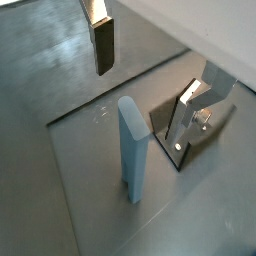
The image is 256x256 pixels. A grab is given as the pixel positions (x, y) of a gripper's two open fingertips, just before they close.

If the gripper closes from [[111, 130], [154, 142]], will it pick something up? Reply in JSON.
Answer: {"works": true}

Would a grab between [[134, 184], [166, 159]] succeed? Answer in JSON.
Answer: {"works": false, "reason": "slips"}

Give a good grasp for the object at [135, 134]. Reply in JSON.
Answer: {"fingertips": [[111, 125], [154, 149]]}

